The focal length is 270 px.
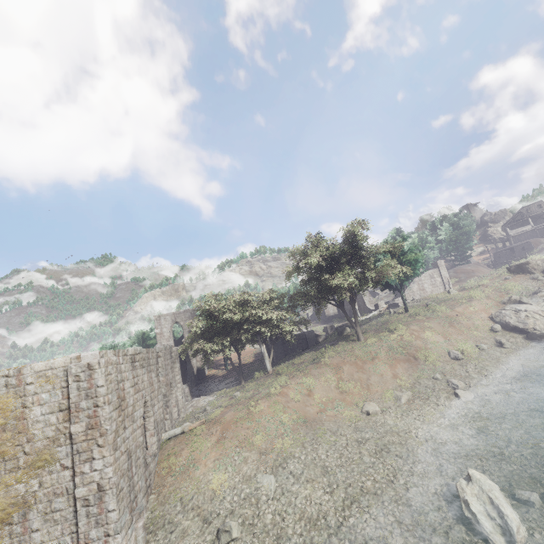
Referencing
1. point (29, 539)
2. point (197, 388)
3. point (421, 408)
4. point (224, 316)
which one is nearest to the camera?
point (29, 539)

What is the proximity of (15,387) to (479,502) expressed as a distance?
18.3 m

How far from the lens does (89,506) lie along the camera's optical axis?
32.0 ft

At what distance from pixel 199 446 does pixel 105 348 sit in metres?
28.1

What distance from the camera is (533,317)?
83.1 feet

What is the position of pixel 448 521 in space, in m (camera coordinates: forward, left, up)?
(10.22, -6.63, -9.37)

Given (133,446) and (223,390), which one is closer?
(133,446)

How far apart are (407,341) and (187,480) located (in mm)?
20727

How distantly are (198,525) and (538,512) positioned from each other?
13.3 metres

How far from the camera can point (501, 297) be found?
30016 millimetres

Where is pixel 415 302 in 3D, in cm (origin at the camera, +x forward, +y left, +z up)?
(4003, -2108, -444)

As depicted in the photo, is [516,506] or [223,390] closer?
[516,506]

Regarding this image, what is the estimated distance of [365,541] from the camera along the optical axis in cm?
1003

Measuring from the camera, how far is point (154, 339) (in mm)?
49875

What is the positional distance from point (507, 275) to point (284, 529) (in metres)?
38.1

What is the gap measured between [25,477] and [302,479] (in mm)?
11300

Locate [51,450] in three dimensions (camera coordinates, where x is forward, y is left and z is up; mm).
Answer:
(10266, 8325, -6753)

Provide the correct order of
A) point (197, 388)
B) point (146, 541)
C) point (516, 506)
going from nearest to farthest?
point (516, 506)
point (146, 541)
point (197, 388)

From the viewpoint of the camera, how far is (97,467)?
33.2 feet

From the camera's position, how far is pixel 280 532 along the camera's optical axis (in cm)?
1097

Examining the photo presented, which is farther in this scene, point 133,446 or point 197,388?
point 197,388

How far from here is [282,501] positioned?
12.3m

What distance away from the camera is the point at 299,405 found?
62.5 feet
